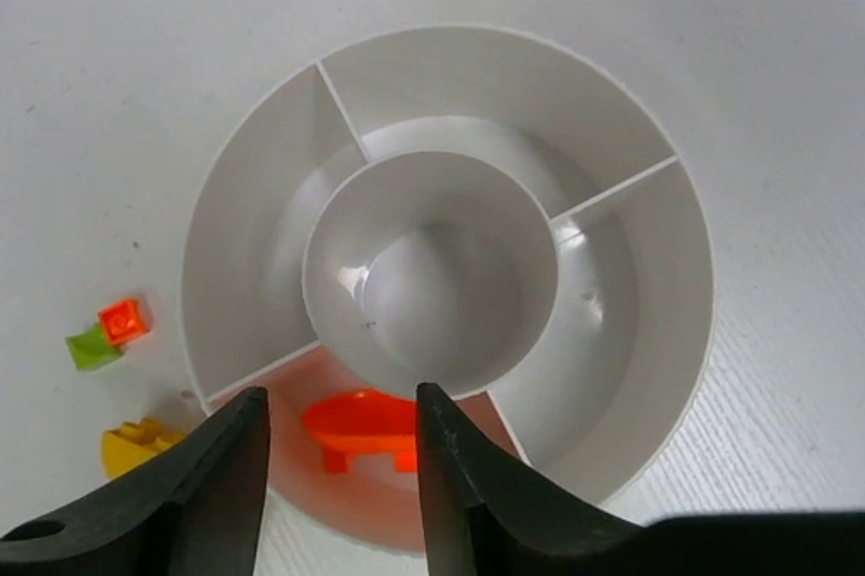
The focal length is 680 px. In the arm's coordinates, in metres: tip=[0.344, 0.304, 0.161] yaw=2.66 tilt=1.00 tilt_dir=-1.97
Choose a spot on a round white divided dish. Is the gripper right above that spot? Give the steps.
Round white divided dish: pixel (428, 272)
Spot straight below the gripper: (373, 397)
Error right in the image: about 0.016 m
Error up in the image: about 0.050 m
Image right, in the arm's axes = (cos(yaw), sin(yaw)) = (cos(2.66), sin(2.66)) = (-0.886, 0.463)
Image up, in the arm's axes = (-sin(yaw), cos(yaw)) = (-0.463, -0.886)
Move = error right * image right + error up * image up = 0.016 * (-0.886, 0.463) + 0.050 * (-0.463, -0.886) = (-0.037, -0.037) m
Goal = tip + move = (0.344, 0.304) + (-0.037, -0.037) = (0.307, 0.267) m
Distance to move = sqrt((-0.037)^2 + (-0.037)^2) = 0.052 m
Lined up (within 0.02 m)? 0.052 >= 0.02, so no
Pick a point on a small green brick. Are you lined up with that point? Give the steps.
Small green brick: pixel (91, 351)
Spot straight below the gripper: (373, 397)
Error right in the image: about -0.129 m
Error up in the image: about 0.020 m
Image right, in the arm's axes = (cos(yaw), sin(yaw)) = (cos(2.66), sin(2.66)) = (-0.886, 0.463)
Image up, in the arm's axes = (-sin(yaw), cos(yaw)) = (-0.463, -0.886)
Move = error right * image right + error up * image up = -0.129 * (-0.886, 0.463) + 0.020 * (-0.463, -0.886) = (0.105, -0.077) m
Goal = tip + move = (0.344, 0.304) + (0.105, -0.077) = (0.449, 0.227) m
Distance to move = sqrt(0.105^2 + (-0.077)^2) = 0.130 m
Lined up (within 0.02 m)? 0.130 >= 0.02, so no
